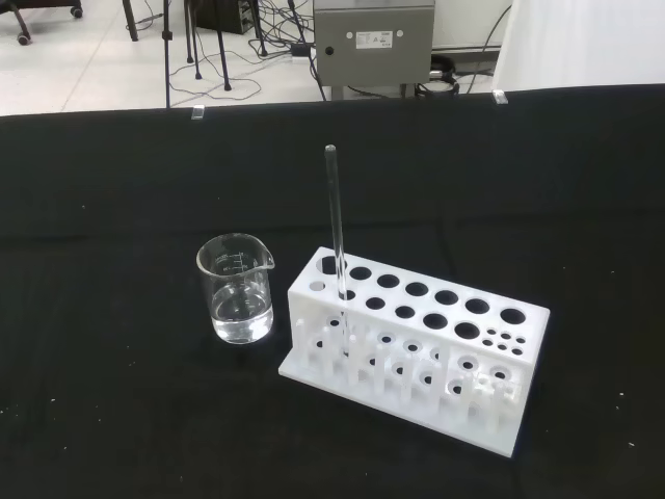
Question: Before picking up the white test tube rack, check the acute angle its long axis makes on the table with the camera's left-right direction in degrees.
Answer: 25 deg.

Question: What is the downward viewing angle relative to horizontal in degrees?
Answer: 40 deg.

